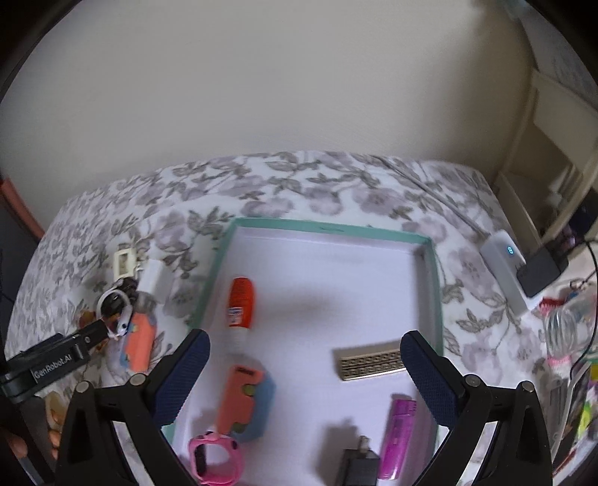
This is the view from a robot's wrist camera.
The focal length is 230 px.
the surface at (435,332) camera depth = 185 millimeters
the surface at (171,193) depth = 362 millimeters
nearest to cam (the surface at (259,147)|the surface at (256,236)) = The surface at (256,236)
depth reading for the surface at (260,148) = 398 millimeters
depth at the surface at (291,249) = 266 millimeters
